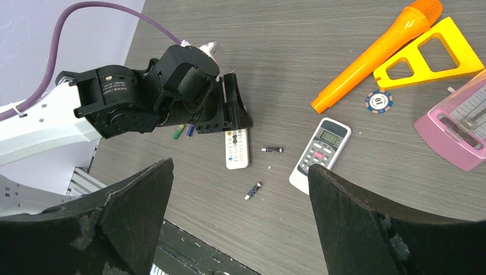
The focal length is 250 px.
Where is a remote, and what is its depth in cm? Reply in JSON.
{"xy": [331, 134], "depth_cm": 42.1}
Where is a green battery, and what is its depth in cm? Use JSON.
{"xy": [174, 137], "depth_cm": 61.1}
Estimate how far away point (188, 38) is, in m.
0.669
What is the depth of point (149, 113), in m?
0.316
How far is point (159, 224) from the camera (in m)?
0.129
